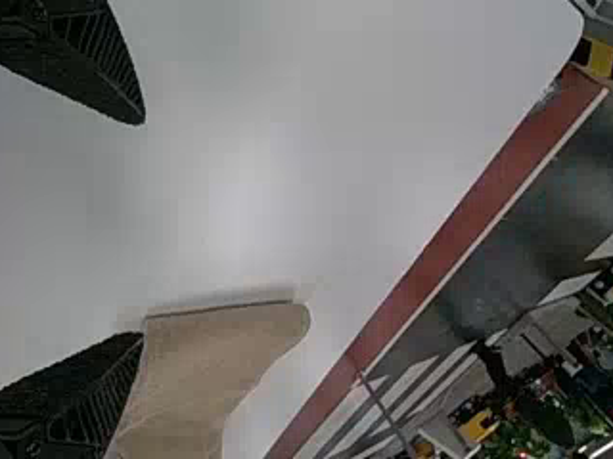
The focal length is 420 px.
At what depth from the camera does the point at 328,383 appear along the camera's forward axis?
343.8 cm

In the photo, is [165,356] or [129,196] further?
[165,356]

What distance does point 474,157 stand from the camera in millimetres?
463

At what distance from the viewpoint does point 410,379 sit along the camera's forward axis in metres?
4.829

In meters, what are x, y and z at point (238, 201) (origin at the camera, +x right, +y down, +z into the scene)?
(-0.053, -0.022, 0.324)

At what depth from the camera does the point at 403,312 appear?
3.200 meters

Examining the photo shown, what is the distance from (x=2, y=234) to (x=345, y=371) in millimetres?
3500

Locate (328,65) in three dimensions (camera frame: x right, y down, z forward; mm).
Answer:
(15, -111, 279)

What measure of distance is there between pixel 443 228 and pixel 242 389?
2.227 metres

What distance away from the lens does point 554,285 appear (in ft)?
17.821

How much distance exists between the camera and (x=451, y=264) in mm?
3024

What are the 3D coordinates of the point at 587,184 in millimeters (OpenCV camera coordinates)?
(2302, -370, 3358)

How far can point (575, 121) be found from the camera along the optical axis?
2.476 metres

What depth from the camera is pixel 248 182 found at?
31.4cm

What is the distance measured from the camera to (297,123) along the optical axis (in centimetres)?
30.0

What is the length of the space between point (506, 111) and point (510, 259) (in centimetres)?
359.9

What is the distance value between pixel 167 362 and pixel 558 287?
20.991 feet

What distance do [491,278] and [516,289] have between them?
3.238 ft

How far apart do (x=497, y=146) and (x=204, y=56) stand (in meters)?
0.365

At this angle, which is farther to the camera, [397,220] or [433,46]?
[397,220]

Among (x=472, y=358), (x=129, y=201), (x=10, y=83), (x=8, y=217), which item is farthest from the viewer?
(x=472, y=358)

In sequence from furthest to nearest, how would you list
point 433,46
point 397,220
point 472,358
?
point 472,358 > point 397,220 > point 433,46

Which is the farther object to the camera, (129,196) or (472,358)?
(472,358)
